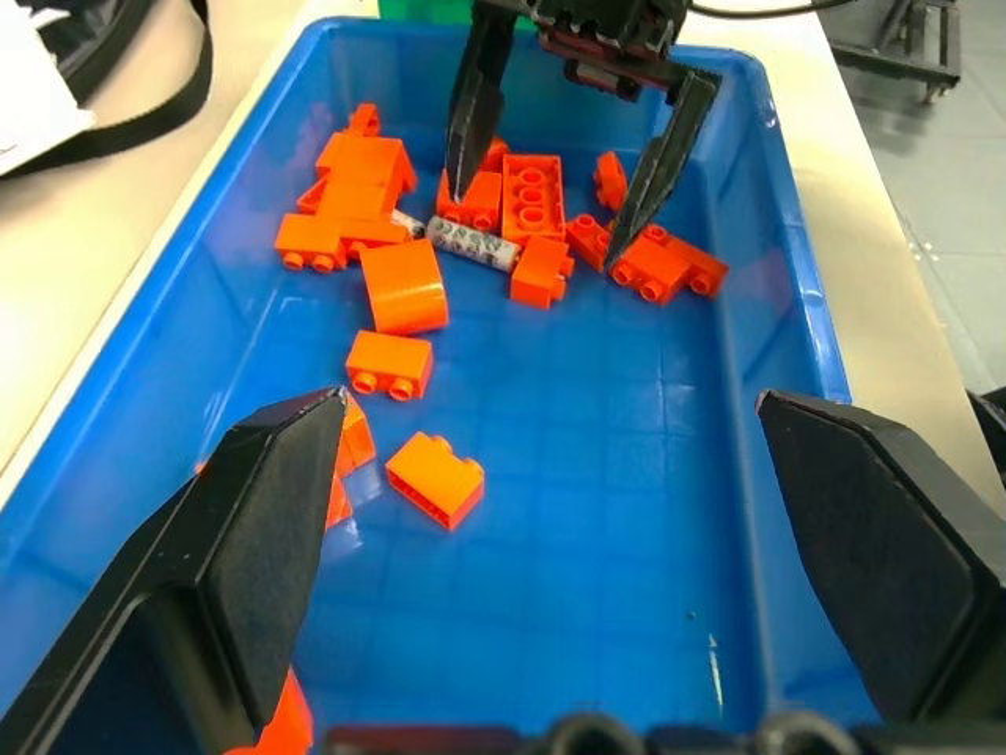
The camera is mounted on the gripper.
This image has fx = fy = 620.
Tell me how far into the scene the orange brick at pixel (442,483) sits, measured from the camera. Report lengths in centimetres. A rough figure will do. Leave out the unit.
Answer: 21
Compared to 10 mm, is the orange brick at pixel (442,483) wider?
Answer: Yep
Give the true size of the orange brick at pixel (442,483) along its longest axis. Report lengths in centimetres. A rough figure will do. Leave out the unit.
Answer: 3
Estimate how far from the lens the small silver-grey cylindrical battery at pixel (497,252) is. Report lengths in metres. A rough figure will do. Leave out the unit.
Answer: 0.28
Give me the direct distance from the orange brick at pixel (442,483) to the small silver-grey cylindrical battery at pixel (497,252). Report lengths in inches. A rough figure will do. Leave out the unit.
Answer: 5
